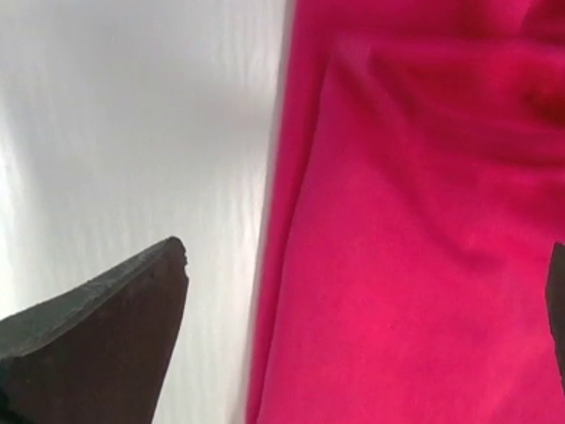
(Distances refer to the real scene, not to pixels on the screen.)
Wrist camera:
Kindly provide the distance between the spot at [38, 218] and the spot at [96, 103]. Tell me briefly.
About 3.9 centimetres apart.

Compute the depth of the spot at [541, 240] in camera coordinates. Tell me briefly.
Roughly 24.5 centimetres from the viewpoint.

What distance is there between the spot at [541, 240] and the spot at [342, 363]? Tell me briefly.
9.4 centimetres

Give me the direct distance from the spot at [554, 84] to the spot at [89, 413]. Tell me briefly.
Close to 18.3 centimetres.

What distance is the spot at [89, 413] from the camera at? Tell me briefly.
10.3 centimetres or so.

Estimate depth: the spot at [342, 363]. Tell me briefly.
I'd estimate 24.3 centimetres.

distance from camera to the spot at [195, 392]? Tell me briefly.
23.3 centimetres from the camera.

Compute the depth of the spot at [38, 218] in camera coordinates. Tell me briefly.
Maybe 19.9 centimetres.

